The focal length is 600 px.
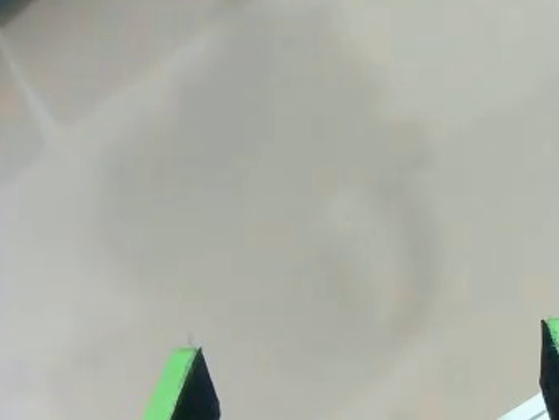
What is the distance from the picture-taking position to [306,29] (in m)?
0.319

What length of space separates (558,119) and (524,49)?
4.9cm

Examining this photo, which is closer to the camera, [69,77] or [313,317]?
[69,77]

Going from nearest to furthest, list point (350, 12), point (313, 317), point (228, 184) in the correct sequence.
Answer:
point (350, 12)
point (228, 184)
point (313, 317)

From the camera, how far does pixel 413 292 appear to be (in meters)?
0.369

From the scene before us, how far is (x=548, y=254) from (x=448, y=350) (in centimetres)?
9.2

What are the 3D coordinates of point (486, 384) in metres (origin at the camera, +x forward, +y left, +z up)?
(0.393, -0.142, -0.124)

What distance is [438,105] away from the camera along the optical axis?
0.334 meters

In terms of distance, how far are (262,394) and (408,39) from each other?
0.242 metres

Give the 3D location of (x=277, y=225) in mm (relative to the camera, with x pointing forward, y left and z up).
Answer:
(354, 2, -9)

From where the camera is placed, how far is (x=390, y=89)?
330 millimetres

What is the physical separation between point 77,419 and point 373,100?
29.2 centimetres

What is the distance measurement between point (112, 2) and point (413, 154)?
192mm

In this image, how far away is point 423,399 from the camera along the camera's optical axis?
1.295 feet

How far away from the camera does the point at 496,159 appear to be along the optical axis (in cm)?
34.4

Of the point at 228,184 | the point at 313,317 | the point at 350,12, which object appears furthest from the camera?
the point at 313,317

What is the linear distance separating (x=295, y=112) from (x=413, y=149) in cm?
7.2

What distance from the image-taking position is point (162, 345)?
1.235 ft

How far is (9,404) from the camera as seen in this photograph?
389 mm

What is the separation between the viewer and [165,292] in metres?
0.365

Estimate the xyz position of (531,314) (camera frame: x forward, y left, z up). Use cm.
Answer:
(37.8, -16.7, -7.2)

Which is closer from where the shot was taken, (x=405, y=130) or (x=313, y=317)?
(x=405, y=130)

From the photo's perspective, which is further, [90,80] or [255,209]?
[255,209]
